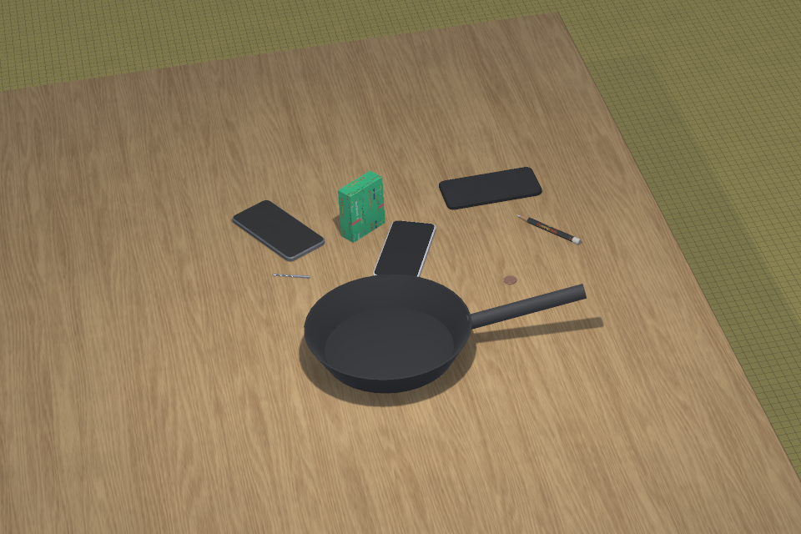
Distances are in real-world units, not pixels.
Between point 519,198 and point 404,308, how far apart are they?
0.325 metres

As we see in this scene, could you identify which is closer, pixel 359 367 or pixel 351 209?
pixel 359 367

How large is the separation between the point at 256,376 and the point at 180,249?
33.9 cm

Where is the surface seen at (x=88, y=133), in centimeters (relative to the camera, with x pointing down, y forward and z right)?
(-22.2, 354.8, -51.9)

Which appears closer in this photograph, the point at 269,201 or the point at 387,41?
the point at 269,201

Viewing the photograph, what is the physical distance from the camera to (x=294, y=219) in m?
3.315

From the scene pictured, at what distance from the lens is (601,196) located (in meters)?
3.340

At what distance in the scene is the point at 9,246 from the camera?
3305mm

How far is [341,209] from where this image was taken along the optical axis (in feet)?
10.662

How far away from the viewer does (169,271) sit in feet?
10.613

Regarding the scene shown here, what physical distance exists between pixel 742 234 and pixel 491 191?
1.237 m

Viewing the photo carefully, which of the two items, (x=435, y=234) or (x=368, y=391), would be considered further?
(x=435, y=234)

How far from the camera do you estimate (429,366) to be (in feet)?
9.914

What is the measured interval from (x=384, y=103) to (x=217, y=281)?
53.8 centimetres

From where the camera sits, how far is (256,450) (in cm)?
290.4

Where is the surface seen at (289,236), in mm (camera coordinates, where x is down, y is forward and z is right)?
(-47, 3279, -171)

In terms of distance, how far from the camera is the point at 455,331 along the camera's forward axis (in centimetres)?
306.6

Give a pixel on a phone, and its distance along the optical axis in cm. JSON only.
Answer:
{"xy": [405, 249], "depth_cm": 323.9}

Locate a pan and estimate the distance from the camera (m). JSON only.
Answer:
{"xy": [402, 329], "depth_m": 3.092}
